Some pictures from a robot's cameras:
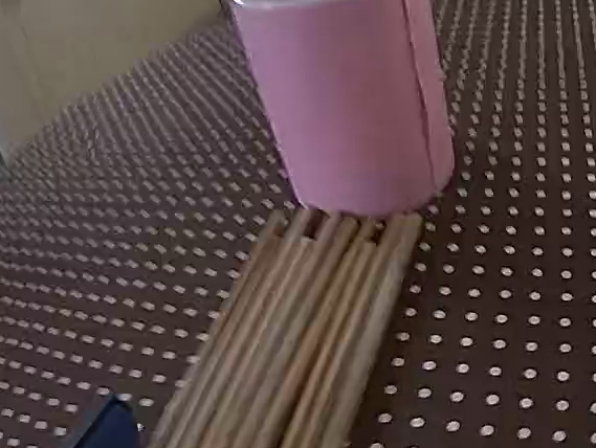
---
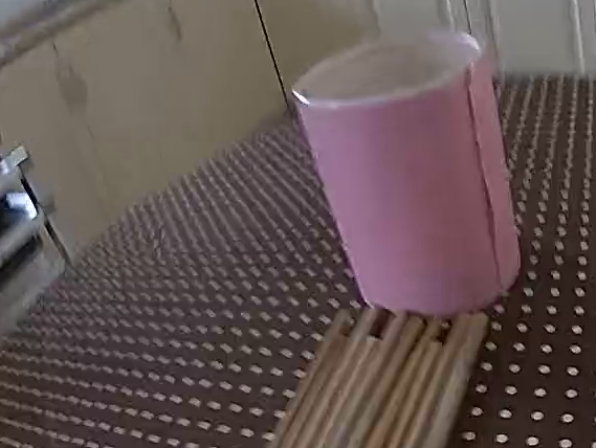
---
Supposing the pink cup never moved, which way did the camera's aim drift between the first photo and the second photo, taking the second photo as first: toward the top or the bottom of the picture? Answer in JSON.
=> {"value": "the bottom"}
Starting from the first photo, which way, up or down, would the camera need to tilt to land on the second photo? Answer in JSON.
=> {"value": "up"}
